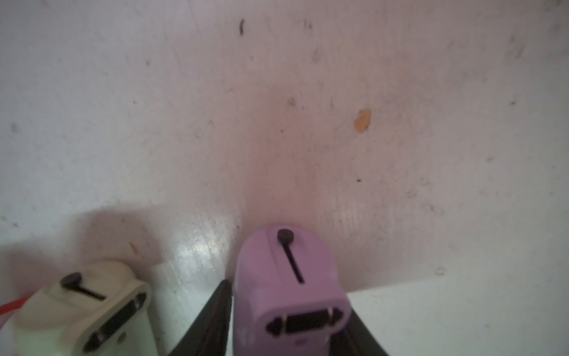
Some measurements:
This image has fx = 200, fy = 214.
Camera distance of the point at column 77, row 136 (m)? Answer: 0.074 metres
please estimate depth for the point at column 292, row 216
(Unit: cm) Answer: 8.4 centimetres
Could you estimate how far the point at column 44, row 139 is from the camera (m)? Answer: 0.074 metres
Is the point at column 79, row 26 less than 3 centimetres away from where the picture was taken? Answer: No
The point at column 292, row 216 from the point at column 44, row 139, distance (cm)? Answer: 9.8 centimetres
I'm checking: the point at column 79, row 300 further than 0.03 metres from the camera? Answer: Yes
